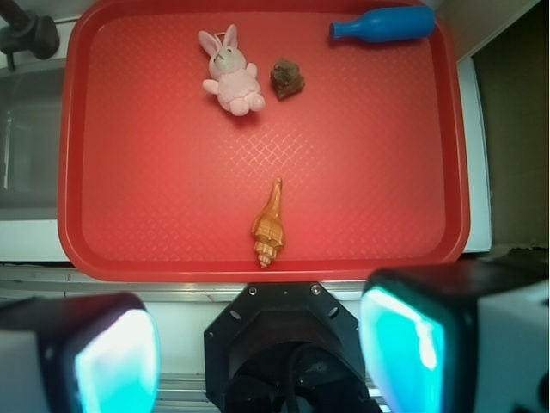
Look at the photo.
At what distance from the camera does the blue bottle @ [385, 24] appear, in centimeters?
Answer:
27.6 cm
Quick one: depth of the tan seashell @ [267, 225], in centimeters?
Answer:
26.3 cm
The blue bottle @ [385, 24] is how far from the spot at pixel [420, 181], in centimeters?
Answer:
16.7 cm
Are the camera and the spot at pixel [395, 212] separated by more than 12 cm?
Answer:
yep
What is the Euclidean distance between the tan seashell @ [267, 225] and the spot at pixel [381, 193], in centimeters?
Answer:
12.8 cm
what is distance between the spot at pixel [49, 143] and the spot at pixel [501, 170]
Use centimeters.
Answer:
49.4 cm
